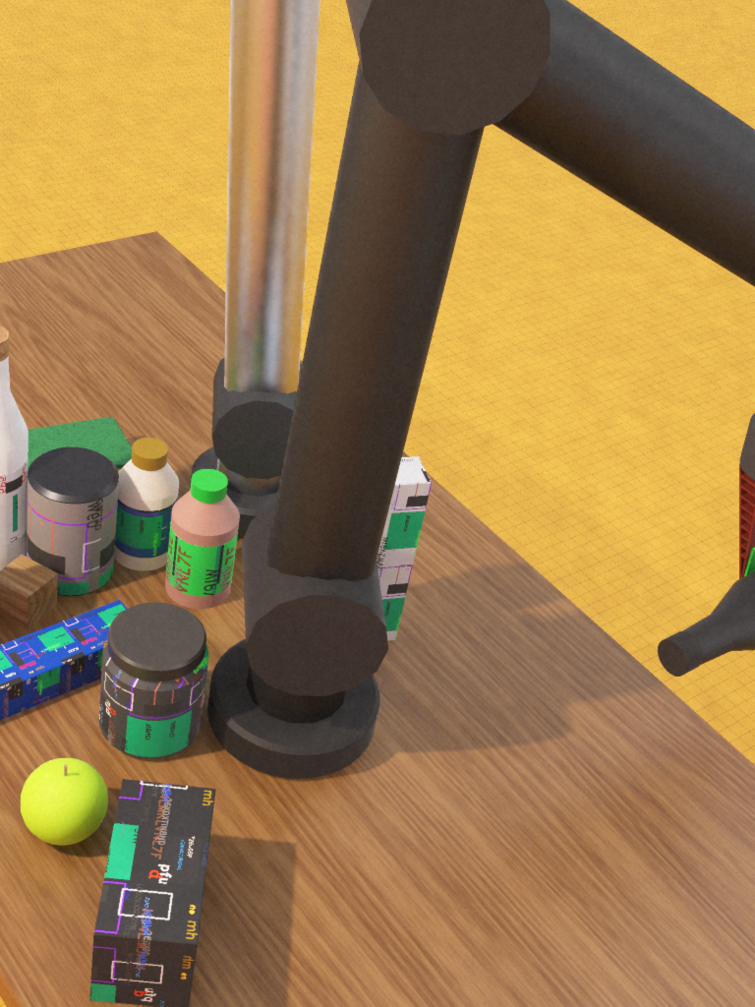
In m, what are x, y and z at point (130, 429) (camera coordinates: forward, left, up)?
(1.422, 0.245, 0.074)

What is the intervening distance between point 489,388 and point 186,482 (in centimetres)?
165.2

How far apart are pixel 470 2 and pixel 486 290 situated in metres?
2.549

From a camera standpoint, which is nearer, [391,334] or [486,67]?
[486,67]

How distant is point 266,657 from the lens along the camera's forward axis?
1033 mm

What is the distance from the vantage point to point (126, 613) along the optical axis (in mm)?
1077

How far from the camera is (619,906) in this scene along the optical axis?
1061 mm

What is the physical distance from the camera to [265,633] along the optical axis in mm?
1018

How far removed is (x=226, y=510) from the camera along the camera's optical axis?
1.194 metres

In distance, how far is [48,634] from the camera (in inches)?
44.75

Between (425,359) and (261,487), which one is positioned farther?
(261,487)

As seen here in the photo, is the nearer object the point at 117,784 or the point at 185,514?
the point at 117,784

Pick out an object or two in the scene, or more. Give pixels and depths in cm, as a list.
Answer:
- bottle (203, 543): 119.1 cm
- jar (153, 680): 104.4 cm

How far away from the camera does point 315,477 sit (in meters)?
0.964

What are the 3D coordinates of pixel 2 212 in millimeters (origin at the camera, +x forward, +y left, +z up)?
(3204, 838, 649)

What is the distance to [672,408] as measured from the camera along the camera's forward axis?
301.0 centimetres

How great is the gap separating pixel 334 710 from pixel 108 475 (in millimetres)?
272

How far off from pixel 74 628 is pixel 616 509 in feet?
5.586
